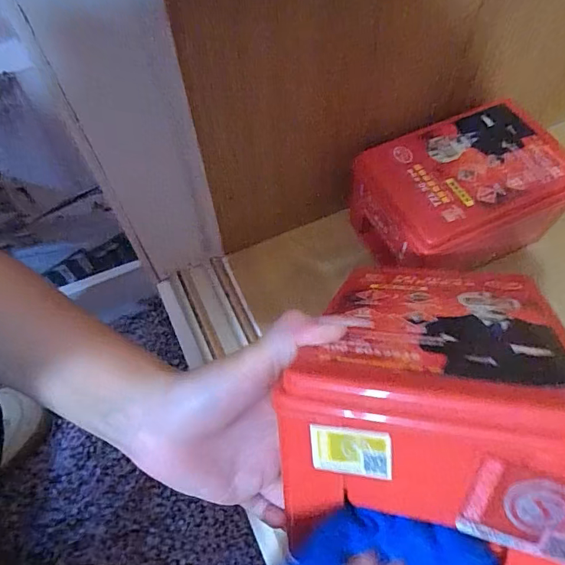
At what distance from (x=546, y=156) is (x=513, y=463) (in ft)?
1.255

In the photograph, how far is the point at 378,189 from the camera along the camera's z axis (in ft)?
1.488

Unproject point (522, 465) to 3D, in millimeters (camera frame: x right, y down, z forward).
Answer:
(90, 69, 169)

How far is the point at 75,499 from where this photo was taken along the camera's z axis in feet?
1.631

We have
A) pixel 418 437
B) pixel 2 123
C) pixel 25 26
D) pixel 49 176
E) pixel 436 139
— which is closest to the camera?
pixel 418 437

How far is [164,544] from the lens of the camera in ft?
1.554

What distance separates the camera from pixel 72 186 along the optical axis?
0.430 metres

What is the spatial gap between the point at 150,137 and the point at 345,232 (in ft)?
0.798

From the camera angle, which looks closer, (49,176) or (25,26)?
(25,26)

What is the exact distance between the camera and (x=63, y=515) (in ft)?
1.603

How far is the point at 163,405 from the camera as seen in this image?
0.221 metres

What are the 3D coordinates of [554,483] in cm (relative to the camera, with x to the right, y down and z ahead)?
(10.1, 7.5, 16.7)

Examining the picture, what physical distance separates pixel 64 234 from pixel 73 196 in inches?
1.99

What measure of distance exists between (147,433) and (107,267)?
1.150 ft

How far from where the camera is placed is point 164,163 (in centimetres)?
42.6

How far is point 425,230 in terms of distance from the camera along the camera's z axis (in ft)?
1.379

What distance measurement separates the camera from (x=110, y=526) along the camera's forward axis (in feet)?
1.580

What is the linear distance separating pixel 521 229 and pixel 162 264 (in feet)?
1.238

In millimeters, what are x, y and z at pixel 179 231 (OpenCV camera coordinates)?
(-111, -55, 493)

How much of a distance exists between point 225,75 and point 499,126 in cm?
31.8

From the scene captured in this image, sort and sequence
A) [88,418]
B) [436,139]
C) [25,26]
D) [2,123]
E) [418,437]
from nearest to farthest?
[418,437]
[88,418]
[25,26]
[2,123]
[436,139]

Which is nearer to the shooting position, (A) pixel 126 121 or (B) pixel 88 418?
(B) pixel 88 418

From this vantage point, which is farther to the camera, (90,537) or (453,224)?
(90,537)
